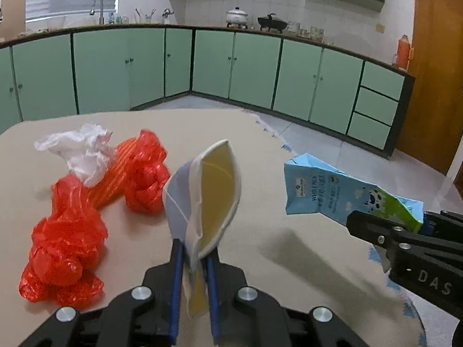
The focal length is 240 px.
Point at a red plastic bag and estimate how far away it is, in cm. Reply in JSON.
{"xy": [147, 172], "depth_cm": 21.9}
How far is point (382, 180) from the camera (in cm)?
132.5
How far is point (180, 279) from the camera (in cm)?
9.0
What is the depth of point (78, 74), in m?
1.415
